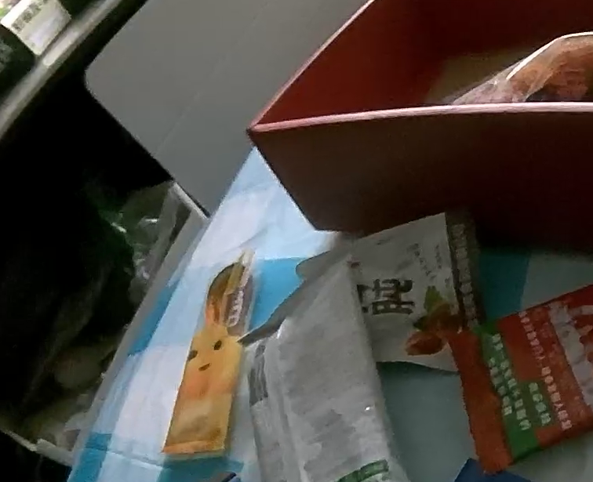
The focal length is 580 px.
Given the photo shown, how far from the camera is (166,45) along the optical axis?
0.517m

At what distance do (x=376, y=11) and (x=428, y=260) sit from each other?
0.563 feet

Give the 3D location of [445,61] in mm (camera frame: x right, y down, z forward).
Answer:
(93, -121, 366)

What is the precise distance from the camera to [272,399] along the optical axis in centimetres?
22.8

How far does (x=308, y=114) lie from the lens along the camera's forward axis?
0.292m

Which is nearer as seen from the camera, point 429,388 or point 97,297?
point 429,388

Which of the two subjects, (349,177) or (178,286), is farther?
(178,286)

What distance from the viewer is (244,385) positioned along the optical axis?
27.1cm

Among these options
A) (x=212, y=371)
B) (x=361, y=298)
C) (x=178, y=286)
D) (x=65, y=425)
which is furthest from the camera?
(x=65, y=425)

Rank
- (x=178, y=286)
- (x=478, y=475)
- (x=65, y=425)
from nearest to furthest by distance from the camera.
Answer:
(x=478, y=475), (x=178, y=286), (x=65, y=425)

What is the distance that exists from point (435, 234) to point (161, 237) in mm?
316

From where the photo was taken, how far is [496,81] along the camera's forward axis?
0.258 metres

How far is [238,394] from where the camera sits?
268 millimetres

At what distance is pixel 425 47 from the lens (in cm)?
35.8

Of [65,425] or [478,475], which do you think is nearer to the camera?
[478,475]

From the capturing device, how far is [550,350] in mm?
188

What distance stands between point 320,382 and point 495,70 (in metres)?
0.228

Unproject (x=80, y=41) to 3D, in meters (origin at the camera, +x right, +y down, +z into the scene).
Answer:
(-0.185, -0.171, 0.448)

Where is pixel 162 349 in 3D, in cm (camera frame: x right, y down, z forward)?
(-7.8, 5.9, 32.9)

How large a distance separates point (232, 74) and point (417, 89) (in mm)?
279

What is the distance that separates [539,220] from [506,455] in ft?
0.308

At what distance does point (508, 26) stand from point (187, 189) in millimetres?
318

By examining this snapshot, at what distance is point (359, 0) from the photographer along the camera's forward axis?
747mm
